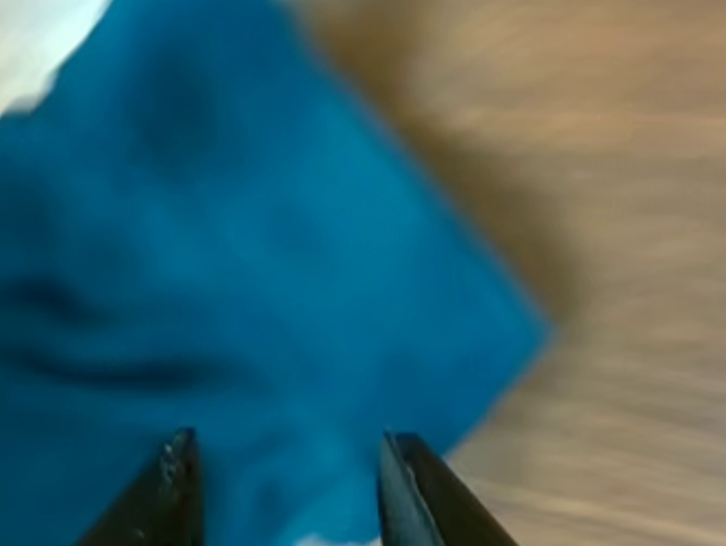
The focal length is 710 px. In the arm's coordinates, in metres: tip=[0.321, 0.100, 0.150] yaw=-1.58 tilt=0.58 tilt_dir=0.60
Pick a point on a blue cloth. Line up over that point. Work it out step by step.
Blue cloth: at (198, 264)
Going straight down, the gripper lands at: (464, 328)
Offset right in the picture ≈ -0.096 m
Offset up in the picture ≈ 0.019 m
Picture right, in the arm's axes = (cos(yaw), sin(yaw)) = (cos(-1.58), sin(-1.58)) = (-0.009, -1.000)
Picture up, in the arm's axes = (-sin(yaw), cos(yaw)) = (1.000, -0.009)
Move = offset right × picture right + offset up × picture up = -0.096 × (-0.009, -1.000) + 0.019 × (1.000, -0.009) = (0.020, 0.096) m
Goal = tip + move = (0.321, 0.100) + (0.020, 0.096) = (0.341, 0.196) m
Length of the move = √(0.020² + 0.096²) = 0.098 m
Lined up already (within 0.02 m)? 0.098 ≥ 0.02, so no
